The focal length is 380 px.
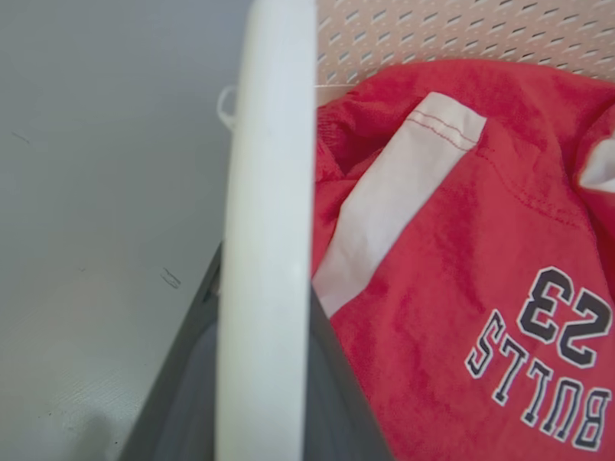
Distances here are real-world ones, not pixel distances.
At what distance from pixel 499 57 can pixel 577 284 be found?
12.0 centimetres

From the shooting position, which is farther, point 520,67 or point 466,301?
point 520,67

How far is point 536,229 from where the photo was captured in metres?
0.160

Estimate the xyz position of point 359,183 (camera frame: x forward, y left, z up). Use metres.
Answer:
(0.149, -0.019, 0.018)

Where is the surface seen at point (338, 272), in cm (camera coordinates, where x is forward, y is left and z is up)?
(14.2, -1.1, -1.5)

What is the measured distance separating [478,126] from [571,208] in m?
0.050

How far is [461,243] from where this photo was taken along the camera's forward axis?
0.483 feet

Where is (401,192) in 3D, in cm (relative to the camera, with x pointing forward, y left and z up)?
(14.9, -3.4, 1.5)

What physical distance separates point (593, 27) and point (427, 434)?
0.198 m

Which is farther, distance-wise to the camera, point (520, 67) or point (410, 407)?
point (520, 67)

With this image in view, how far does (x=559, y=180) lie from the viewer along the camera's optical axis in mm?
164

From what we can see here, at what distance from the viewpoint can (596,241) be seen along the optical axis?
6.49 inches

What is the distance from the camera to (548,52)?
0.208 metres

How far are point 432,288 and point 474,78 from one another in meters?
0.116

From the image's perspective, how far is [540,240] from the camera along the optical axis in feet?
0.525

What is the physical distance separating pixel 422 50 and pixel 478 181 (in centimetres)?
9.2

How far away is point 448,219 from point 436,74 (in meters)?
0.092

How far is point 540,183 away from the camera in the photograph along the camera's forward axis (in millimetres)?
162

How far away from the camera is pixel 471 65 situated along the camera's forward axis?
20.0 centimetres

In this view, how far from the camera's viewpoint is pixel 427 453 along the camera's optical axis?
0.138 m
